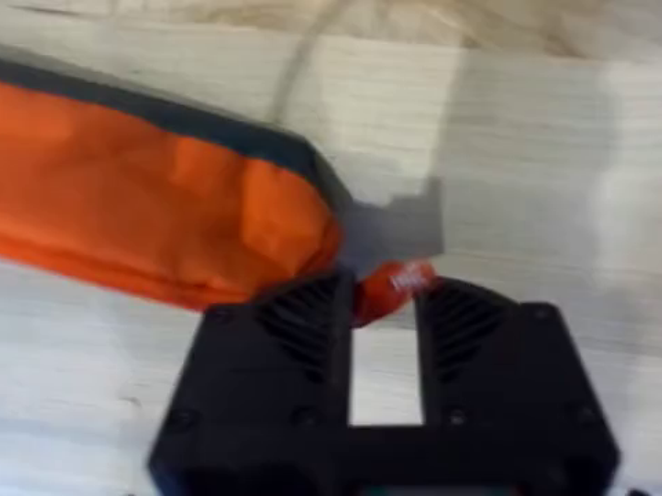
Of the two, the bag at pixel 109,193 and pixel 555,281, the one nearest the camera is the bag at pixel 109,193.
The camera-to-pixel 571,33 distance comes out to 20 centimeters.
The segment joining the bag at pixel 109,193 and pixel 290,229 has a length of 7 centimeters.
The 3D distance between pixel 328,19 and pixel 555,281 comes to 16 centimeters.
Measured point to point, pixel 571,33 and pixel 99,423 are 33 centimeters apart.
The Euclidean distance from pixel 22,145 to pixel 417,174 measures 16 centimeters.
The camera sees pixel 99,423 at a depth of 32 centimeters.
